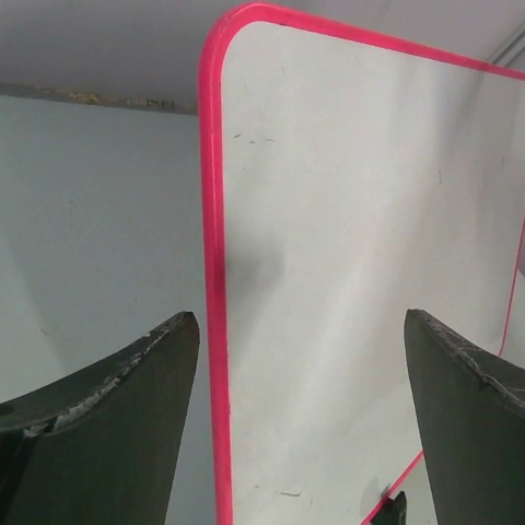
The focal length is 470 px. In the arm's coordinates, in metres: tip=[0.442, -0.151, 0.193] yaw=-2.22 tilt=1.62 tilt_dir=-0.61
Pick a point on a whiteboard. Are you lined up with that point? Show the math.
Whiteboard: at (371, 133)
Where the gripper would land, going straight down: (233, 386)
Offset right in the picture ~ 0.024 m
Offset up in the picture ~ 0.105 m
Picture right, in the arm's axes = (cos(yaw), sin(yaw)) = (cos(-2.22), sin(-2.22)) = (-0.605, -0.797)
Picture up, in the arm's axes = (-sin(yaw), cos(yaw)) = (0.797, -0.605)
Move = offset right * picture right + offset up * picture up = 0.024 * (-0.605, -0.797) + 0.105 * (0.797, -0.605) = (0.069, -0.083) m
New position = tip + move = (0.442, -0.151) + (0.069, -0.083) = (0.511, -0.234) m
Distance to move = sqrt(0.069**2 + (-0.083)**2) = 0.108 m
Lined up (within 0.02 m)? 0.108 >= 0.02, so no
